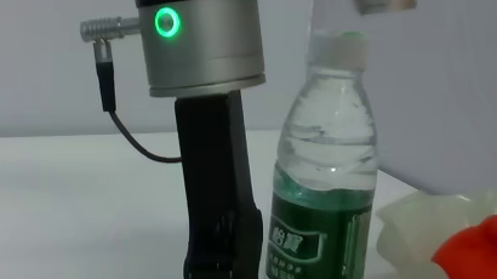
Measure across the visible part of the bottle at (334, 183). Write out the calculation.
Actual size ~ 5.7 cm
Edges: (274, 176), (373, 189)
Apparent size = sqrt((373 - 274)**2 + (189 - 176)**2) = 100 px
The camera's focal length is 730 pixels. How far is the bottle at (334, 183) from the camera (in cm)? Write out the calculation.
Distance from the camera = focal length * actual size / apparent size = 730 * 5.7 / 100 = 41.6 cm
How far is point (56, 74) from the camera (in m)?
0.823
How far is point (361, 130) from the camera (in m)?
0.409
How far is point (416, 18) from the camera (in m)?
0.731
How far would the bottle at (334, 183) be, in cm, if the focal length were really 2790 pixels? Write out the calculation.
Distance from the camera = focal length * actual size / apparent size = 2790 * 5.7 / 100 = 159.0 cm
